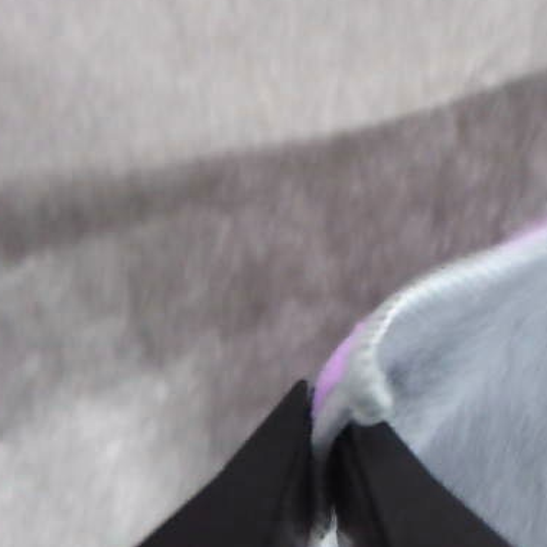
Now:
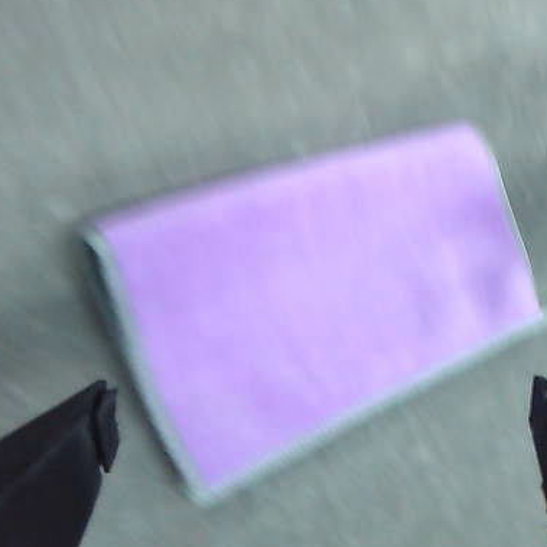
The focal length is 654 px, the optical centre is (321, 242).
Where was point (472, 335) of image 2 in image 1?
out of view
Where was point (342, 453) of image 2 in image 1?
out of view
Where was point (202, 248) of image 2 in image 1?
out of view
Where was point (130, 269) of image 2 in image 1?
out of view
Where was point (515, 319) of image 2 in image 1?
out of view
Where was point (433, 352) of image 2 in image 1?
out of view
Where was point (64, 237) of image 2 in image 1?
out of view
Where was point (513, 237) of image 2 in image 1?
out of view
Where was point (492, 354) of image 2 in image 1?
out of view
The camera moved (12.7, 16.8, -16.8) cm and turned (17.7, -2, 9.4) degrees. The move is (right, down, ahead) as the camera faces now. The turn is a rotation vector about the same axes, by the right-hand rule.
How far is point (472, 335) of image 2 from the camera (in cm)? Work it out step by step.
Same point in image 1: out of view, so can't triangulate
Estimated depth ~ 35.4 cm
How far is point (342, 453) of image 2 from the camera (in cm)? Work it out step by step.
Same point in image 1: out of view, so can't triangulate
Estimated depth ~ 30.6 cm
